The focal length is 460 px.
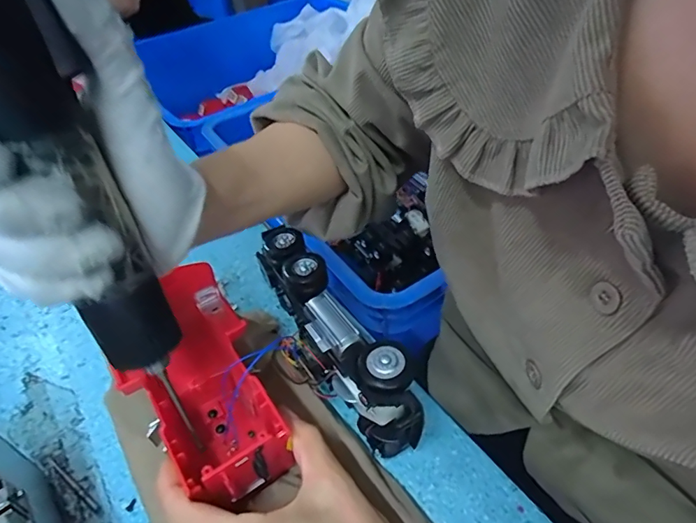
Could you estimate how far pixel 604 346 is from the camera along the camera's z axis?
0.22 metres

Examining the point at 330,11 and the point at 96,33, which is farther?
the point at 330,11

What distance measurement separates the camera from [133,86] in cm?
18.0

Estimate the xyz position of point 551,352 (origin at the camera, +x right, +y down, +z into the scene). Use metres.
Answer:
(0.105, 0.047, 0.238)

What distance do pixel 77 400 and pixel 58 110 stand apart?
0.27m

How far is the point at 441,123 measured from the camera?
0.793ft

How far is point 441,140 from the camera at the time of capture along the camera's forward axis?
24.6cm

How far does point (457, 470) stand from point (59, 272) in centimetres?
25.9

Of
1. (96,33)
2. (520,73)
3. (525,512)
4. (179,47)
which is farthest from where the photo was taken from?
(179,47)

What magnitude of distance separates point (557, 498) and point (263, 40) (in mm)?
1180

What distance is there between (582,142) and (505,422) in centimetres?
25.5

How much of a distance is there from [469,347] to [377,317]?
94 mm

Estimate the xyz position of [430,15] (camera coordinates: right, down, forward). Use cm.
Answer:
(3.8, -11.4, 21.5)

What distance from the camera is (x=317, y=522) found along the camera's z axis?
0.694 feet

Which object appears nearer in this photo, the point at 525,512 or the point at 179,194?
the point at 179,194

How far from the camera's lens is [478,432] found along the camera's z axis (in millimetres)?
386

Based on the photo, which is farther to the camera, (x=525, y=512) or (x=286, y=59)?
(x=286, y=59)

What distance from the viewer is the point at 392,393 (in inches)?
10.55

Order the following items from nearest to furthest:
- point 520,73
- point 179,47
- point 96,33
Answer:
1. point 96,33
2. point 520,73
3. point 179,47

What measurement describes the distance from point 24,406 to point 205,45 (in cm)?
98.7

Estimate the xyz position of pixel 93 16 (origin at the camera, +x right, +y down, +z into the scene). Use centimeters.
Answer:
(-9.0, -8.6, 16.2)

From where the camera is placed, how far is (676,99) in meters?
0.17

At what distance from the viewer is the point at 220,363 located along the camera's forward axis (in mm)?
292
